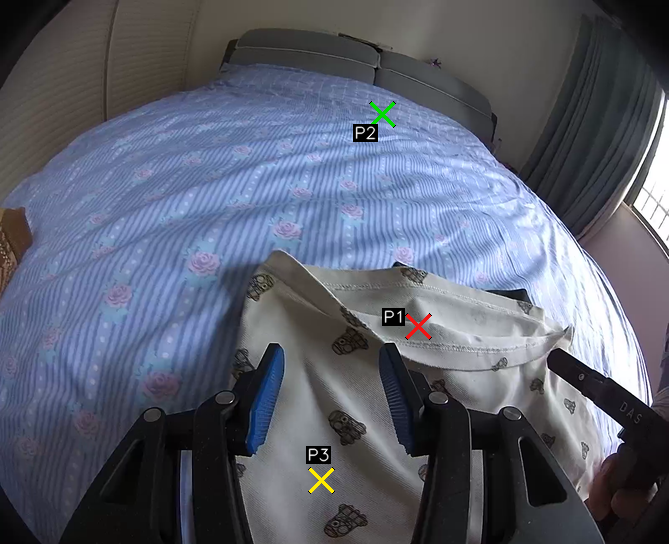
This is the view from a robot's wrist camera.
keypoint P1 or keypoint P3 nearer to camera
keypoint P3
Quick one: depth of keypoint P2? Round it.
77 centimetres
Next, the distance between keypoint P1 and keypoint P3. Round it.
11 centimetres
